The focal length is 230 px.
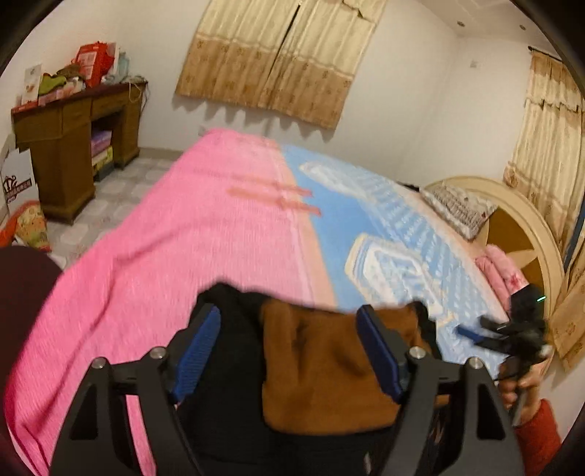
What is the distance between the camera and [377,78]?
1469mm

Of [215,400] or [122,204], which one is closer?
[215,400]

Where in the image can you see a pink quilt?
(501,267)

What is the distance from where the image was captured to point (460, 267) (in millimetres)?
724

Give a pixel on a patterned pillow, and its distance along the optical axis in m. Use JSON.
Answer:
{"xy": [460, 208], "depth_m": 1.212}

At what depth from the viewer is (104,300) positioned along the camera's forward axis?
8.68 inches

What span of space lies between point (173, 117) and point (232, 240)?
1829 millimetres

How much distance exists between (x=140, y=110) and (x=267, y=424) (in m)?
2.252

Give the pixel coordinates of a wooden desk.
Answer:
[73,146]

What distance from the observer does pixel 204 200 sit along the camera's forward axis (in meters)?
0.479

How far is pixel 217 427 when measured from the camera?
0.516ft

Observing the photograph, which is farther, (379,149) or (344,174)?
(379,149)

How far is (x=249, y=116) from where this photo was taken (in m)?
1.648

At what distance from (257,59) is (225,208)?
1.641 meters

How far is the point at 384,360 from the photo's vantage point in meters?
0.073

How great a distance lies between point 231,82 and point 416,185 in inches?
75.78

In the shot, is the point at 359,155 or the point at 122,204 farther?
the point at 359,155

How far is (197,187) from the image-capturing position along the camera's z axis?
51.0 centimetres

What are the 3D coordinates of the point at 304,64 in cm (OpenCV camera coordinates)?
(13.3, -150.9, 135.8)

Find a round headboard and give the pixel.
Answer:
[519,234]

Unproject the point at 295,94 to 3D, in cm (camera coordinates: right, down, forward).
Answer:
(6.5, -128.7, 152.8)
